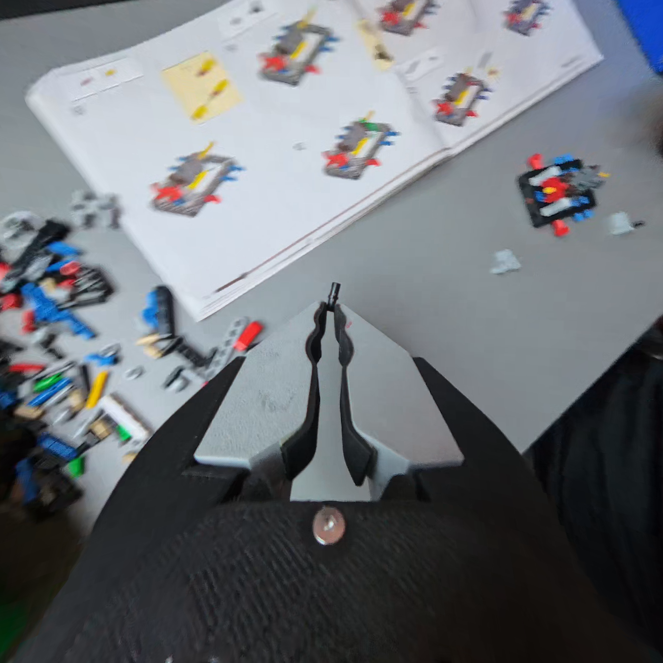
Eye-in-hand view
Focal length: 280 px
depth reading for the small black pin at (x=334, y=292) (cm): 15
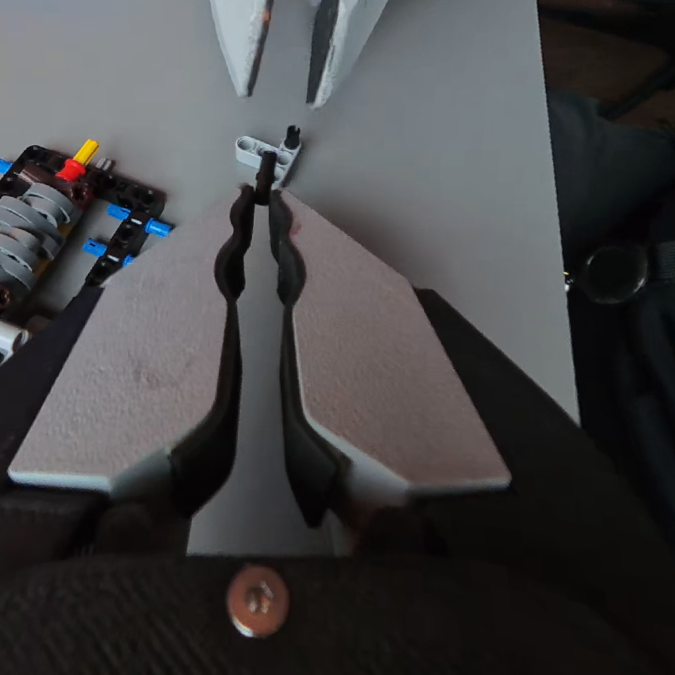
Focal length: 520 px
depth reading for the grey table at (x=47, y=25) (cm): 19
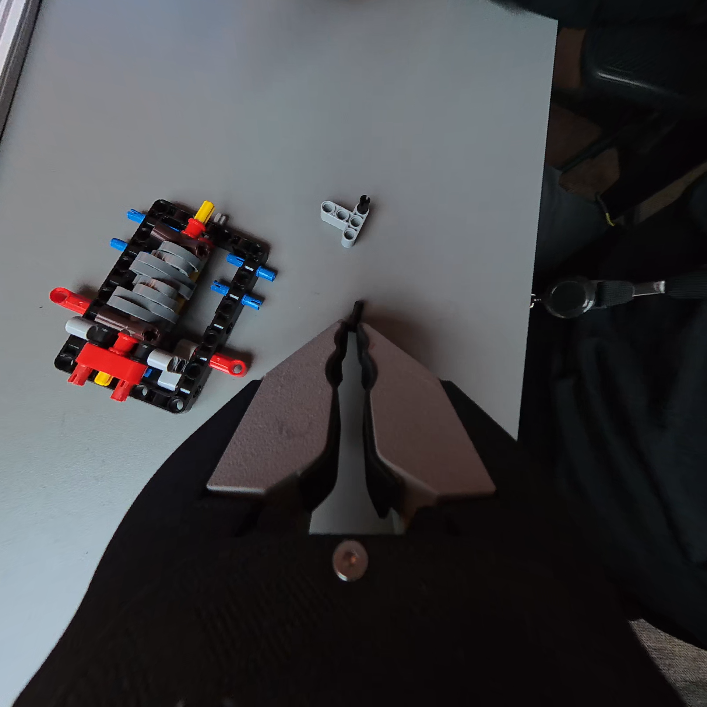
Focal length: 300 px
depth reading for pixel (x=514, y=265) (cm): 17
